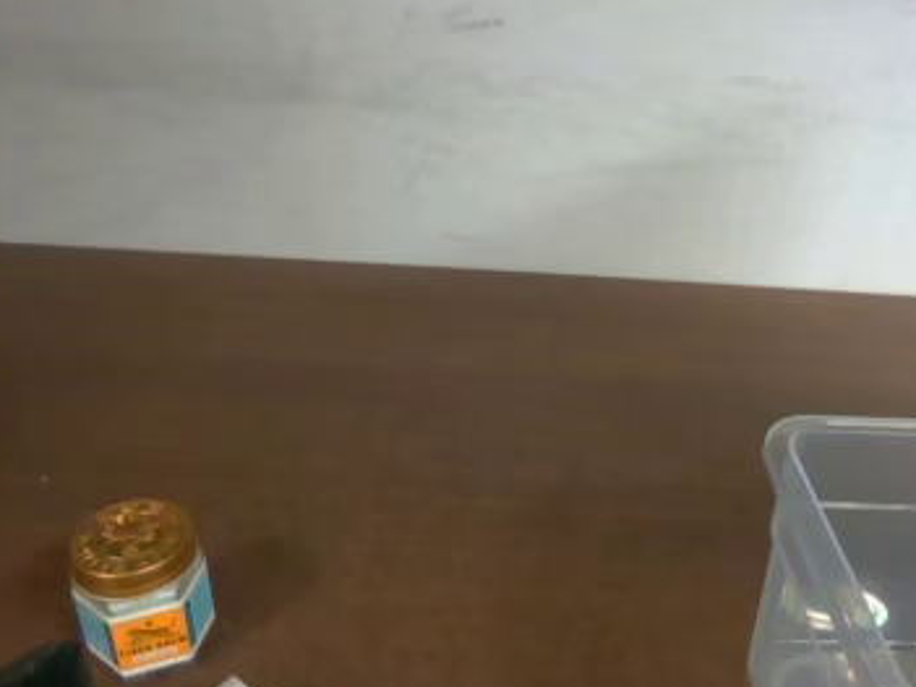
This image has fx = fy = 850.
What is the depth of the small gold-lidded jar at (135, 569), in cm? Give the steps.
Real size ≈ 5.7 cm
Opposite edges: (118, 505), (162, 667)
Apparent size = √((162 − 118)² + (667 − 505)²) = 168 px
Depth = focal length × real size ÷ apparent size = 850 × 5.7 ÷ 168 = 28.8 cm
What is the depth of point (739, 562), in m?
0.367
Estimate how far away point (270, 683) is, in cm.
29.4
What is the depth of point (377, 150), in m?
0.591
